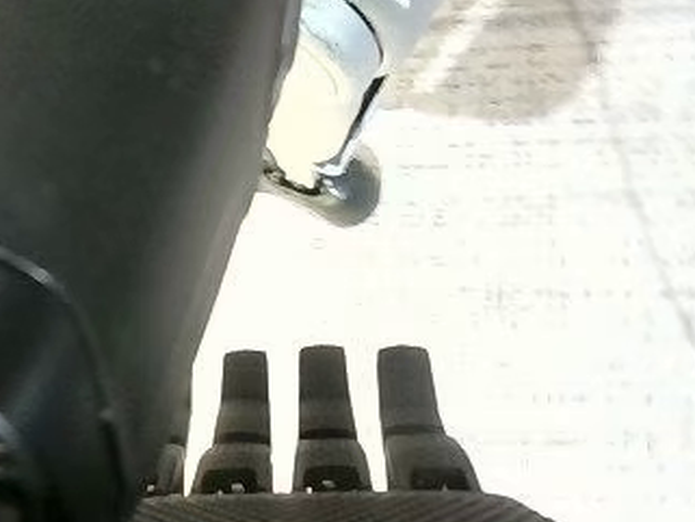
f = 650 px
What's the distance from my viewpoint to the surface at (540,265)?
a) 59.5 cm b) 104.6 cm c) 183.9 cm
a
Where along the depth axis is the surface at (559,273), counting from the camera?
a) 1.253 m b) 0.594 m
b
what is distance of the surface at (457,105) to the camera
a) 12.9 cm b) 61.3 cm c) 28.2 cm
b
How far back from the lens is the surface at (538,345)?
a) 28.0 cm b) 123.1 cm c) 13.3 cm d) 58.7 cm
d
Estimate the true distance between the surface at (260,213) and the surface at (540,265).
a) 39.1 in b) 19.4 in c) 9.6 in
c
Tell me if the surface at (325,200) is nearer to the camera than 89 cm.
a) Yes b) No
a
